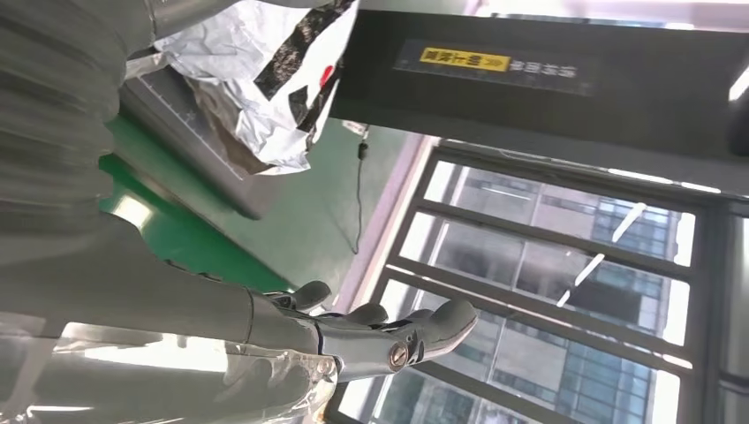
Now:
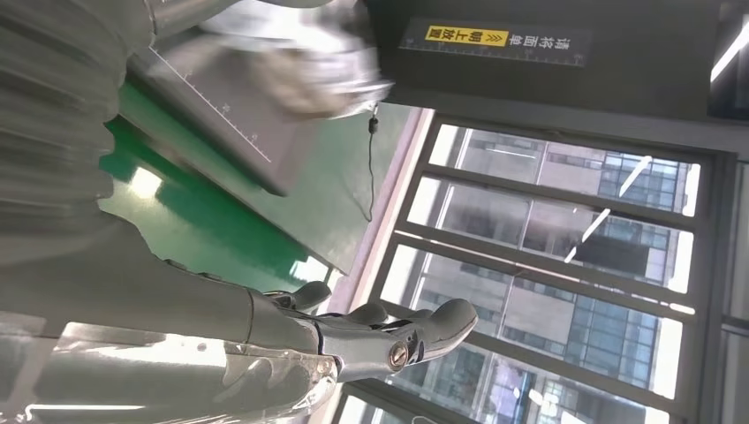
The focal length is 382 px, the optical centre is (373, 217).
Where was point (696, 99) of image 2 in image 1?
[714, 136]
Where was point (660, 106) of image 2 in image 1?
[674, 142]
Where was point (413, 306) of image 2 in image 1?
hidden
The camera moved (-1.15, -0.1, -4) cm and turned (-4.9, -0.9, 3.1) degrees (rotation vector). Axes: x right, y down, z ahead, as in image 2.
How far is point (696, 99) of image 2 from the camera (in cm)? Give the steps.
In image 1: (714, 136)
Lens distortion: small
Without the rotation = (714, 136) rotated by (4.9, 0.9, -3.1) degrees = (728, 80)
Shift in x = 728 − 696 = 32 px
Pixels from centre = 728 − 373 = 355 px
Depth = (focal length × move right − pixels from centre × move ahead) ÷ shift = (382 × (-1.15) − 355 × (-4)) ÷ 32 = (-439.3 − (-1420)) ÷ 32 = 980.7 ÷ 32 = 30.6 cm
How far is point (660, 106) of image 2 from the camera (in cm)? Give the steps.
In image 1: (674, 142)
Lens distortion: small
Without the rotation = (674, 142) rotated by (4.9, 0.9, -3.1) degrees = (685, 89)
Shift in x = 685 − 660 = 25 px
Pixels from centre = 685 − 373 = 312 px
Depth = (focal length × move right − pixels from centre × move ahead) ÷ shift = (382 × (-1.15) − 312 × (-4)) ÷ 25 = (-439.3 − (-1248)) ÷ 25 = 808.7 ÷ 25 = 32.3 cm
